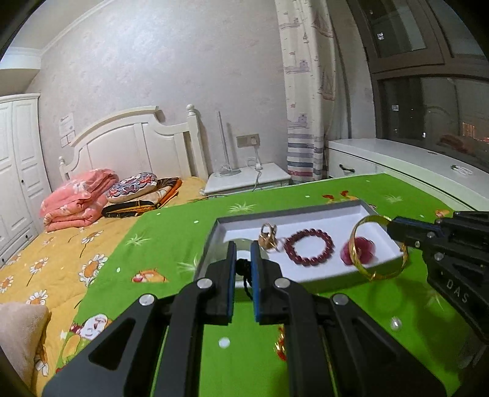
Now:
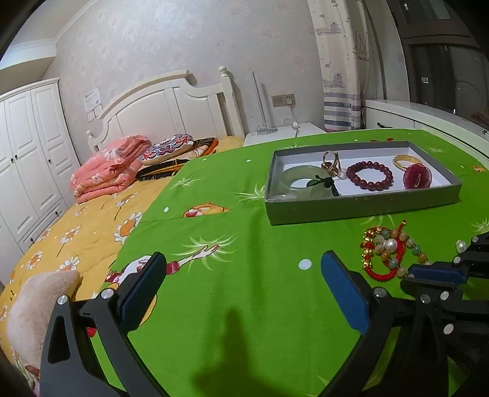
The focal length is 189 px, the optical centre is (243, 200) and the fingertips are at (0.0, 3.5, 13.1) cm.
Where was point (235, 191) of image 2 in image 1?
[176, 261]
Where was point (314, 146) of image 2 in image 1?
[255, 213]
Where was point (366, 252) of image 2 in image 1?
[281, 337]
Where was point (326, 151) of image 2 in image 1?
[265, 222]
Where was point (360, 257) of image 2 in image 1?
[275, 341]
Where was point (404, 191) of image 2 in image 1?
[337, 271]
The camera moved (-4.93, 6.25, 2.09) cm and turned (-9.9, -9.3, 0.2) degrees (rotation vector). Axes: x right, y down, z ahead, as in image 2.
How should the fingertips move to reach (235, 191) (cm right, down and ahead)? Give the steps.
Match in image 1: (176, 261)
Lens distortion: too large to triangulate
Depth ≈ 30.5 cm
Right of the camera = (x - centre x) · depth / focal length = (235 - 243) · 30.5 / 189 = -1.3 cm
Down from the camera = (y - centre y) · depth / focal length = (191 - 200) · 30.5 / 189 = -1.5 cm
Offset = (right, down, depth) - fingertips = (-1.3, -1.5, 30.5) - (0.0, 3.5, 13.1) = (-1.3, -5.0, 17.4) cm
Between the fingers? no
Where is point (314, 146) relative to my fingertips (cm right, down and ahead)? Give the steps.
Match in image 1: (255, 213)
Lens distortion: too large to triangulate
Depth ≈ 31.7 cm
Right of the camera ≈ 12.7 cm
Down from the camera ≈ -9.9 cm
Offset = (right, down, depth) - fingertips = (12.7, -9.9, 31.7) - (0.0, 3.5, 13.1) = (12.7, -13.4, 18.6) cm
Between the fingers? no
